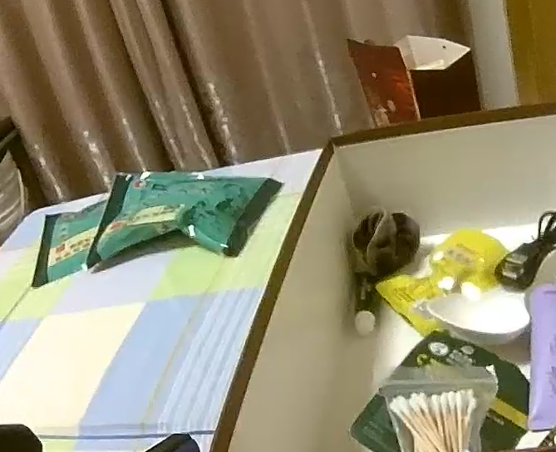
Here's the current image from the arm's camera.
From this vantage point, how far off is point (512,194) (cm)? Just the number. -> 51.2
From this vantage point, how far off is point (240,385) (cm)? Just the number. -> 30.9
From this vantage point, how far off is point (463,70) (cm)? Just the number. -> 54.5
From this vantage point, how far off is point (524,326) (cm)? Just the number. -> 39.2
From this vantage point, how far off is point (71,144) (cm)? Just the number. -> 184.2
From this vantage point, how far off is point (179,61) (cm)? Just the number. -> 159.2
